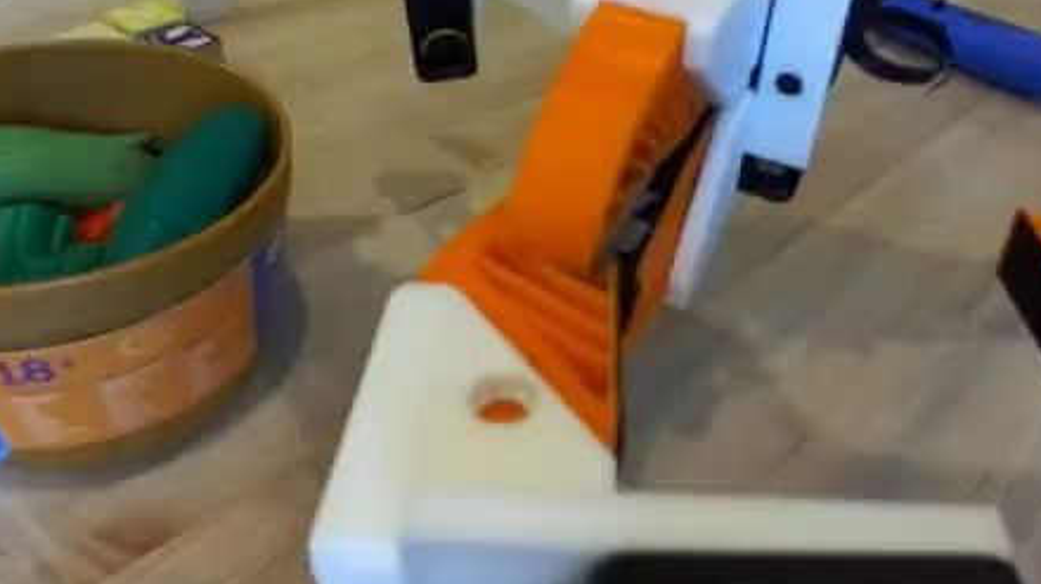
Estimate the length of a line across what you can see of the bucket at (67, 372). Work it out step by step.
Physical span ≈ 15.2 cm
Edge pixels: (75, 43), (75, 466)
Apparent span = 466 − 43 = 423 px
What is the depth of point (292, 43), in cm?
53.4
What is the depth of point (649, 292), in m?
0.222
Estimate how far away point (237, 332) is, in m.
0.288
